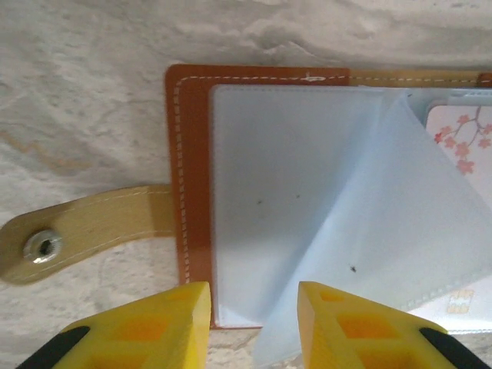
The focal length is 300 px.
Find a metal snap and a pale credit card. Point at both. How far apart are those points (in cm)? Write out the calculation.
Metal snap: pixel (42, 246), depth ≈ 11.9 cm
Pale credit card: pixel (463, 132), depth ≈ 9.9 cm
Gap across the image ≈ 15.9 cm
Depth gap = 11.9 − 9.9 = 2.0 cm
Straight-line distance = √(gap across the image² + depth gap²) = √(15.9² + 2.0²) = 16.0 cm
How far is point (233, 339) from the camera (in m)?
0.138
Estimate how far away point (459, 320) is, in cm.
13.5
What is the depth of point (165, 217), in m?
0.116
